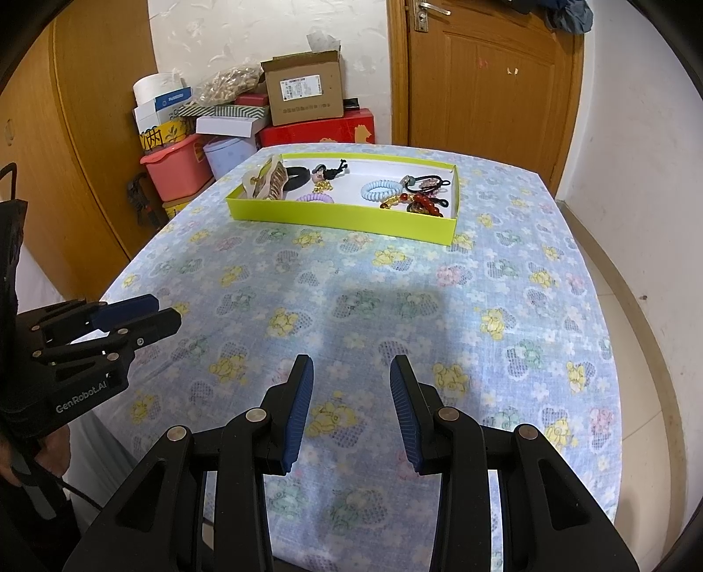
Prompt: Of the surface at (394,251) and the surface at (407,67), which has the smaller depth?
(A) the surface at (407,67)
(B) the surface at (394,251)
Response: B

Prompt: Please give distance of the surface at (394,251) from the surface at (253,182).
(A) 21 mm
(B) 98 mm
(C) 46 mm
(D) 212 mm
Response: D

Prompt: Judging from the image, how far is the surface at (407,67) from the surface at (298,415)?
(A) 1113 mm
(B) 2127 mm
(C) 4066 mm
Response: A

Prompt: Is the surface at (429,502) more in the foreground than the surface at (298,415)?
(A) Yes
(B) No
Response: B

